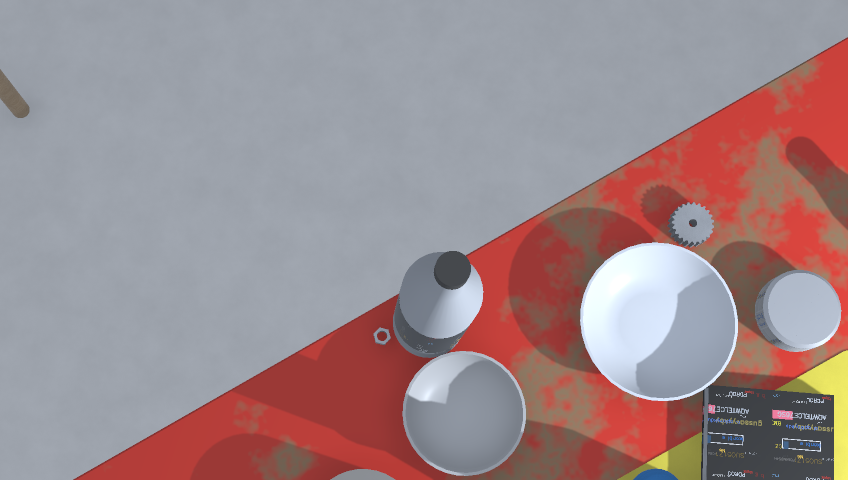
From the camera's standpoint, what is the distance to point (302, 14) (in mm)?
2091

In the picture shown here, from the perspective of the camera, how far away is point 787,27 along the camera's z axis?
2.14m

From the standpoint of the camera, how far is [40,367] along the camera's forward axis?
6.359 ft

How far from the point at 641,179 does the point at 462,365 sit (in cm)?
29.1

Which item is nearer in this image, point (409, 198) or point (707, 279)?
point (707, 279)

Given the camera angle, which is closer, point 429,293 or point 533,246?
point 429,293

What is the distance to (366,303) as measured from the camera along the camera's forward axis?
6.539 ft

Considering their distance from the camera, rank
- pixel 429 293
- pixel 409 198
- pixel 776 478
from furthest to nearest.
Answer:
pixel 409 198, pixel 776 478, pixel 429 293

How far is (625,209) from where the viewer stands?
53.72 inches

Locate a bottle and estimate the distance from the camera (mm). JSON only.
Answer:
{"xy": [437, 303], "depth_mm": 1096}

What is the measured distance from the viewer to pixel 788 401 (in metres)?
1.31

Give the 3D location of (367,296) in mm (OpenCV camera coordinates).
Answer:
(-91, 91, 1995)

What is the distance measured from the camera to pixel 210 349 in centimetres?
196.1

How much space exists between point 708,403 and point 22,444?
1110mm

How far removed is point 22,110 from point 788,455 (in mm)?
1315

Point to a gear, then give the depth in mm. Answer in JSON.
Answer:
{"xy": [697, 222], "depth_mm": 1347}

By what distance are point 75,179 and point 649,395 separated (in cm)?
110.2

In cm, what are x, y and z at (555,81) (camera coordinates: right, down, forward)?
(22.2, -26.7, 209.5)

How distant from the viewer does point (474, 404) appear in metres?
1.30
